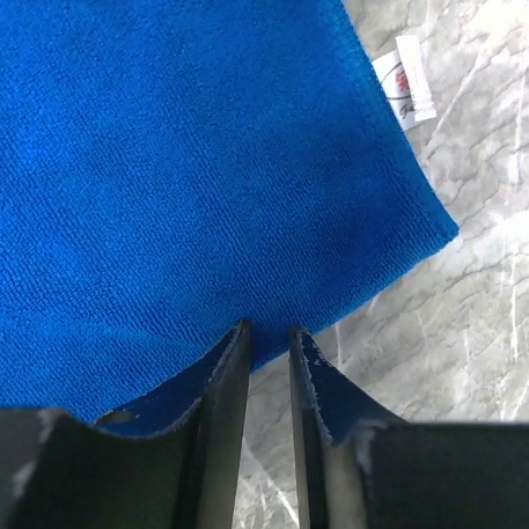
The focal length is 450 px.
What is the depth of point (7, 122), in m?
0.121
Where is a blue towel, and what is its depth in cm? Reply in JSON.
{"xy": [151, 173], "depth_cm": 13.1}
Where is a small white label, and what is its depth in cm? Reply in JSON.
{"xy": [399, 72], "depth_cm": 15.3}
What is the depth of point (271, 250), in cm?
14.3
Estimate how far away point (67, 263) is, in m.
0.130
